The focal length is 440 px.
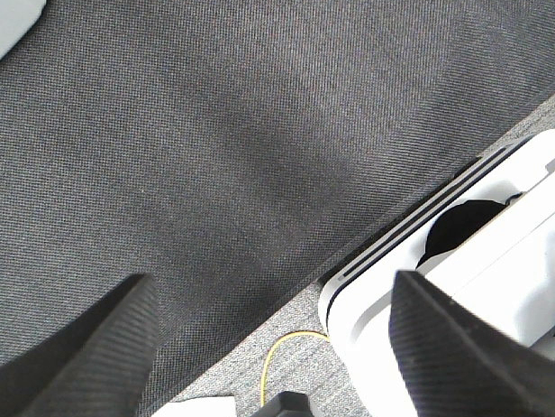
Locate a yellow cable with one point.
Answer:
(272,349)

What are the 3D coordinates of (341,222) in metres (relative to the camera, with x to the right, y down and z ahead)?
(0.041, 0.009, 0.285)

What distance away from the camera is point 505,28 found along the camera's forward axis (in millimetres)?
290

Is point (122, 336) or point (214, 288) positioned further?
point (214, 288)

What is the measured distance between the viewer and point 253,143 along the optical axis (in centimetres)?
28.3

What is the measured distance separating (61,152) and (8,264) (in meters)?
0.076

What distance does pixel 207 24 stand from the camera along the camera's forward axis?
282 millimetres

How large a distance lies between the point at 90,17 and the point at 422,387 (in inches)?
11.18

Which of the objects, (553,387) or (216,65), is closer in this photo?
(553,387)

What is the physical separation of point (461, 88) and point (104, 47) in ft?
0.759

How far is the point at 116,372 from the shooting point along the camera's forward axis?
3.70 inches

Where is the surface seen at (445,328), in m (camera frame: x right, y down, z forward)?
(0.033, 0.024, 0.091)

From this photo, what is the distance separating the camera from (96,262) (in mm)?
280

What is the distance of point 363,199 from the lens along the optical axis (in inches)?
11.26

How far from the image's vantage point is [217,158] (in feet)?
0.927

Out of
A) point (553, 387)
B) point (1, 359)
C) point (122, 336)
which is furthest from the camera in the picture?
point (1, 359)

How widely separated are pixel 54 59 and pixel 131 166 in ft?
0.275

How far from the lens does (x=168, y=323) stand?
281 millimetres
